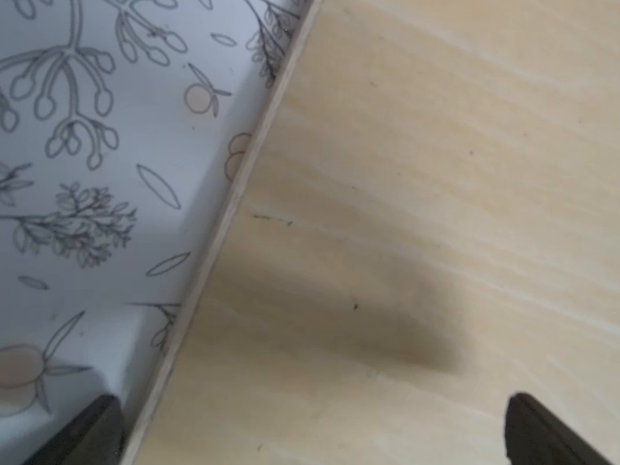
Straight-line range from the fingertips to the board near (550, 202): 4.1 in.
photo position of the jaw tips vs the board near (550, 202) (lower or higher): Lower.
